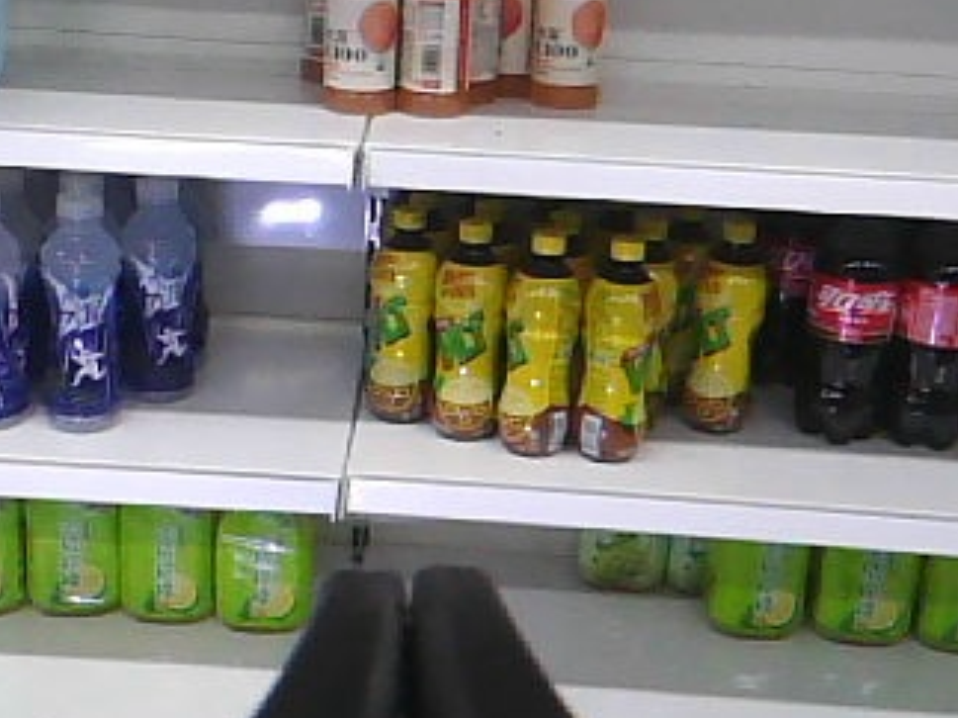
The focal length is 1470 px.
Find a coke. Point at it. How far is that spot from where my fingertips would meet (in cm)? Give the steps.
Where the fingertips would meet: at (406, 677), depth: about 12.0 cm
Coke: at (858, 265), depth: about 133.7 cm
Forward = object depth - fingertip depth = 133.7 - 12.0 = 121.7 cm
Right of the fingertips: about 41.2 cm
Down from the fingertips: about -7.2 cm
Distance = sqrt(forward^2 + right^2 + down^2) = sqrt(121.7^2 + 41.2^2 + (-7.2)^2) = 128.7 cm
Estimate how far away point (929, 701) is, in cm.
143.9
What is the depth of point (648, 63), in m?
1.489
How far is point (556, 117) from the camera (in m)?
1.301
